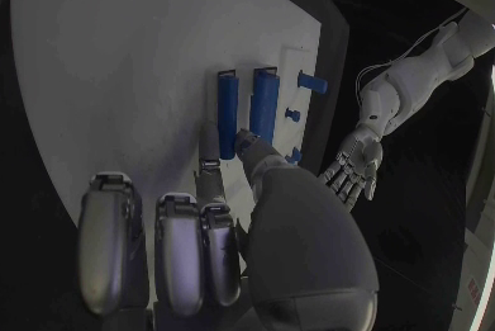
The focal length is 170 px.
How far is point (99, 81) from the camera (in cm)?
6.5
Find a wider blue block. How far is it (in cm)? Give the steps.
Pixel: (265, 104)
Edges: (251, 103), (277, 106)
Apparent size = √((277 - 251)² + (106 - 103)²) = 26 px
True size ≈ 2.4 cm
Distance from the camera = focal length · true size / apparent size = 170 · 2.4 / 26 = 15.7 cm
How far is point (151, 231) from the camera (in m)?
0.126
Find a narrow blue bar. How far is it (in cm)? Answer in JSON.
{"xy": [228, 105], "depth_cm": 12.3}
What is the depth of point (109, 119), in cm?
7.7
